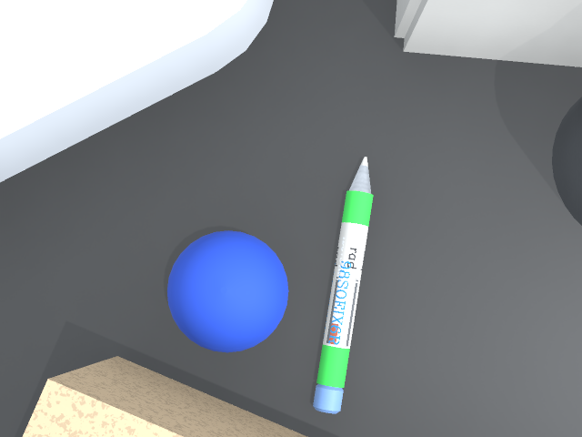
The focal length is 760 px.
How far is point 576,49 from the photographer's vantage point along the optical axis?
0.823ft

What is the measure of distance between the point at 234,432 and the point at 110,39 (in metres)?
0.141

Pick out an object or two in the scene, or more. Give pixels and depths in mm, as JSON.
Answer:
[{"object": "pen", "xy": [344, 293], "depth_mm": 249}]

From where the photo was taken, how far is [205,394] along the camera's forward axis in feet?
0.819

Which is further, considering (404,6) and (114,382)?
(404,6)

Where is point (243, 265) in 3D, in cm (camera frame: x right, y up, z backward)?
(-1.4, -1.4, -22.3)

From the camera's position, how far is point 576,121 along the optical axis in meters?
0.247

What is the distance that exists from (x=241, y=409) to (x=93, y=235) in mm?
77

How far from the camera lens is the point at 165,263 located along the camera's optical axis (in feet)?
0.848

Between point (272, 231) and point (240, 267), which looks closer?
point (240, 267)

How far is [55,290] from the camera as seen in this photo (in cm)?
25.7

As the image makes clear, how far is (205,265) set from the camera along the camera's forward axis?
8.78 inches

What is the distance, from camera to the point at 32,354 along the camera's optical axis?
0.255 meters

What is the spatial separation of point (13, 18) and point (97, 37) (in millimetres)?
30

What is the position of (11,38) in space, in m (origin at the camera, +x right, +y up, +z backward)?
(-0.096, 0.062, -0.263)

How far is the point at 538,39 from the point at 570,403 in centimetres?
12.0

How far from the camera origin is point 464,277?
0.850 feet

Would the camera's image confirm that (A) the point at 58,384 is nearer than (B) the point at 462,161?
Yes
